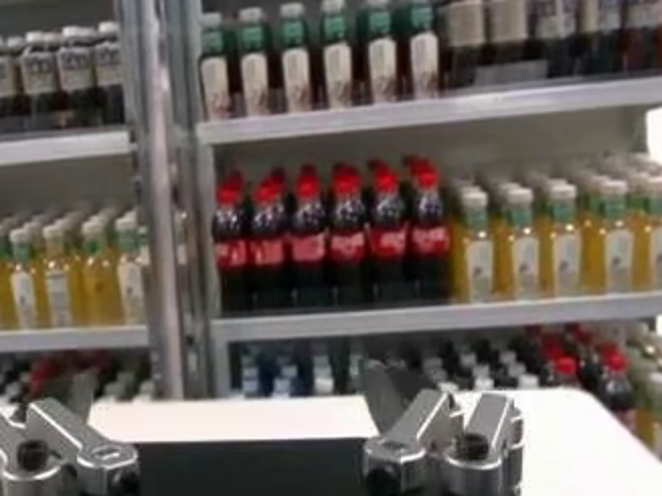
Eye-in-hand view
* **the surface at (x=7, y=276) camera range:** 1224 millimeters
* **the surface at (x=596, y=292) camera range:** 1220 millimeters
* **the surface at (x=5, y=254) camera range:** 1235 millimeters
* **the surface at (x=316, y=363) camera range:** 1332 millimeters
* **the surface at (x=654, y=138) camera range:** 1519 millimeters
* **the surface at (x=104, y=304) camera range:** 1218 millimeters
